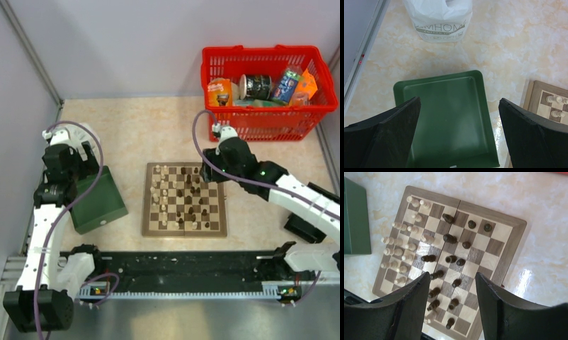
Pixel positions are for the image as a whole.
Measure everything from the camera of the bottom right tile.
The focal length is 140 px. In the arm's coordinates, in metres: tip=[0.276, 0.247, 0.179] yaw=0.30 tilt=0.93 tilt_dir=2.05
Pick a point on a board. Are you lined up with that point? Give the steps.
Board: pixel (489, 214)
Spot straight below the gripper: (469, 269)
Gap right in the image ≈ 0.042 m
Gap up in the image ≈ 0.111 m
Image right, in the arm's axes = (cos(yaw), sin(yaw)) = (cos(0.30), sin(0.30)) = (0.955, 0.296)
Image up, in the arm's axes = (-sin(yaw), cos(yaw)) = (-0.296, 0.955)
Move = gap right × image right + gap up × image up = 0.042 × (0.955, 0.296) + 0.111 × (-0.296, 0.955) = (0.007, 0.118) m
New position = tip + move = (0.276, 0.247) + (0.007, 0.118) = (0.283, 0.365) m
Length of the move = √(0.007² + 0.118²) = 0.118 m
Lined up (within 0.02 m)? 0.118 ≥ 0.02, so no
